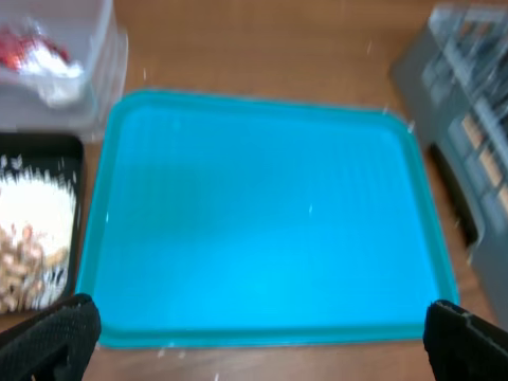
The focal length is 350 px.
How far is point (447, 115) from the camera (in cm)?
45.6
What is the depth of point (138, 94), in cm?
43.1
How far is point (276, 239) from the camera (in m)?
0.397
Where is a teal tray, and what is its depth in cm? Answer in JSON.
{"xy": [265, 243], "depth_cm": 39.2}
